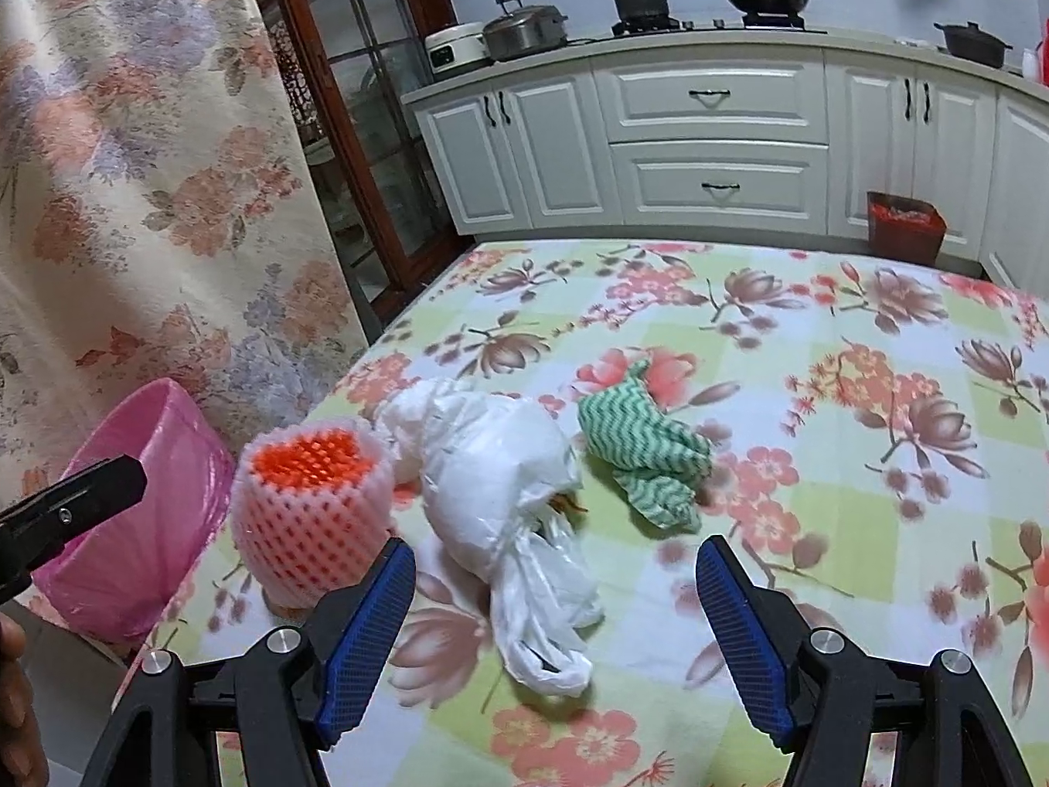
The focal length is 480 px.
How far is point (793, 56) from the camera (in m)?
0.948
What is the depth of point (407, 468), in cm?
26.6
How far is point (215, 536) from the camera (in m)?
0.286
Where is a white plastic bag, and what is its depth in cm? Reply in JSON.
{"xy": [490, 458], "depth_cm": 19.5}
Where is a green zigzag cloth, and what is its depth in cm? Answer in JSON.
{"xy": [658, 458], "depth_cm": 21.2}
